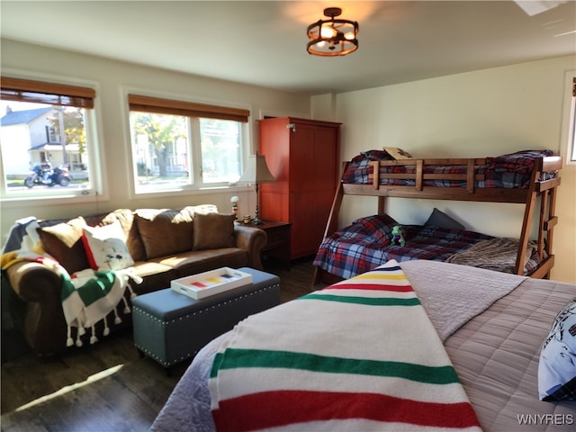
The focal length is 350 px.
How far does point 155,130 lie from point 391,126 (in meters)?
2.96

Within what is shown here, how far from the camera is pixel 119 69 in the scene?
347cm

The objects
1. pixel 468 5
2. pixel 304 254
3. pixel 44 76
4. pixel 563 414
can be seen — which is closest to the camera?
pixel 563 414

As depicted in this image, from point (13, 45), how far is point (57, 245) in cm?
166

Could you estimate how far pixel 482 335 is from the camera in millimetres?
1318

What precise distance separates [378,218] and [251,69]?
7.10ft

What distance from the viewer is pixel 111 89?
3.44 meters

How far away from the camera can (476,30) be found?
8.74 feet

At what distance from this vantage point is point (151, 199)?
3.83m

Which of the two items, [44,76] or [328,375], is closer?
[328,375]

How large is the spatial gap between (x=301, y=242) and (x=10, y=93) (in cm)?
335

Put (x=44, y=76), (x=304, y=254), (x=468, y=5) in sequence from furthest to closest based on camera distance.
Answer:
1. (x=304, y=254)
2. (x=44, y=76)
3. (x=468, y=5)

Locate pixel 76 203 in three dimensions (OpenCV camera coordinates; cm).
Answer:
(-197, -11, 330)

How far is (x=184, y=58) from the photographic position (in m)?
3.35

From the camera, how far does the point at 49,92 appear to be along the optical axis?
3.04 metres

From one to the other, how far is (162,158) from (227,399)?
3.41 meters

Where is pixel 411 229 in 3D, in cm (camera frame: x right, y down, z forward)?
(146, 15, 416)

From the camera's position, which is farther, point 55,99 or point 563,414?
point 55,99

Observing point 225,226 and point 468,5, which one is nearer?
point 468,5

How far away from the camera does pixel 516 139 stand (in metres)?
3.74

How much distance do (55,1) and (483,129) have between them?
4.04 meters

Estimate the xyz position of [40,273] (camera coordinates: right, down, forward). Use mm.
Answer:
(-1630, 377, 2332)

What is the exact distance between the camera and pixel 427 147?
14.4 feet
